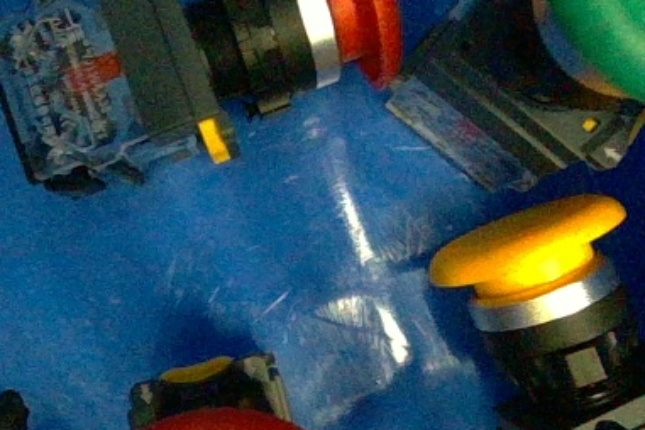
How deep is the yellow button located at x=534, y=251 relative to the fingertips, in the gripper's pointing direction (cm)?

2.8 cm

Vertical offset of the yellow button located at x=534, y=251 w.r.t. gripper axis, gripper frame. I need it in cm.

up: 1.3 cm

side-to-side offset of the yellow button located at x=534, y=251 from fingertips
I need it in cm.

right: 4.3 cm

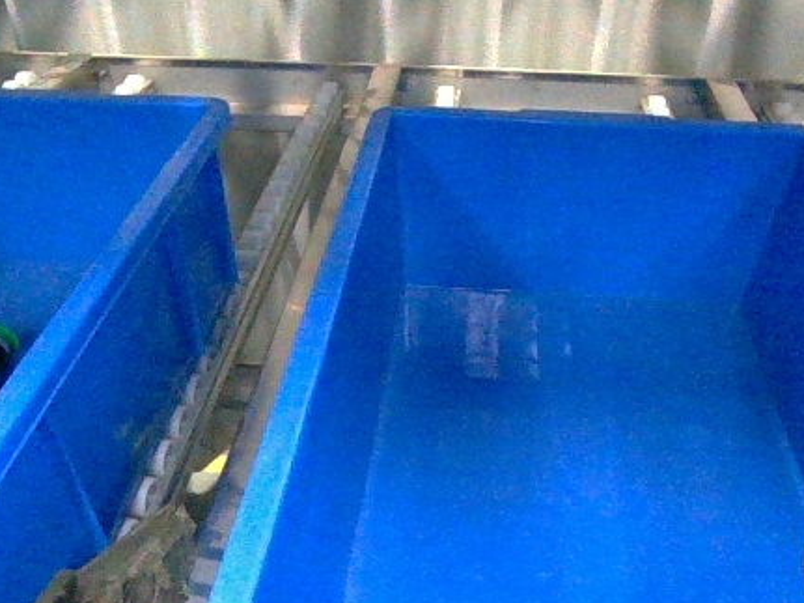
How deep is the blue bin located at x=94, y=290 relative to the fingertips, in the gripper's pointing direction (cm)?

31.3 cm

side-to-side offset of the blue bin located at x=94, y=290 from fingertips
I need it in cm.

left: 19.7 cm

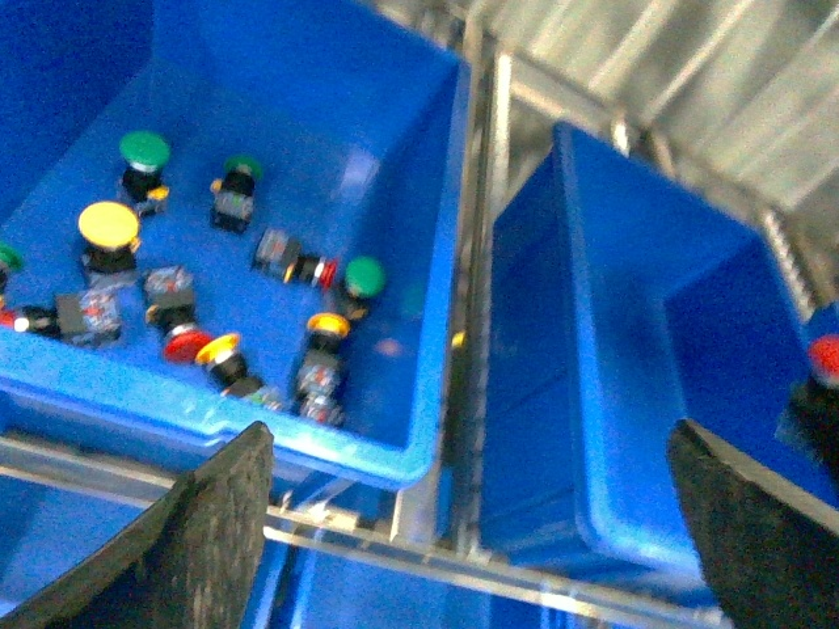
How deep is the yellow button located at x=109, y=226 relative to the fingertips, in the gripper's pointing direction (cm)?

28.9 cm

side-to-side offset of the red cap located at x=181, y=350 from fingertips
I need it in cm.

left: 18.4 cm

